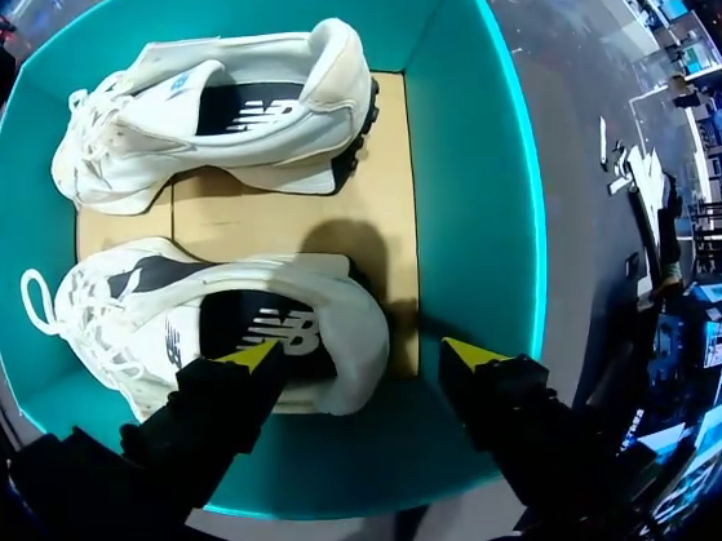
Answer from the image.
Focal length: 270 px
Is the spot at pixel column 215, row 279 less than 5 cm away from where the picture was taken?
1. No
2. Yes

1

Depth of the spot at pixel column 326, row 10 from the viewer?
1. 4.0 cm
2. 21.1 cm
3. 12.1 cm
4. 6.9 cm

3

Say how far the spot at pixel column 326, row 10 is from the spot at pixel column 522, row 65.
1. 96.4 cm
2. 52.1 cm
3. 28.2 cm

3

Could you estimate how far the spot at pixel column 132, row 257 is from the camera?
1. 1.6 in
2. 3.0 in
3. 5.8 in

3

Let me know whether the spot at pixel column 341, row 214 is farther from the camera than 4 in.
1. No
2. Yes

2

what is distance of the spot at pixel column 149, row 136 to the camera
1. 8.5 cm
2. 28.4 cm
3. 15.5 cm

1

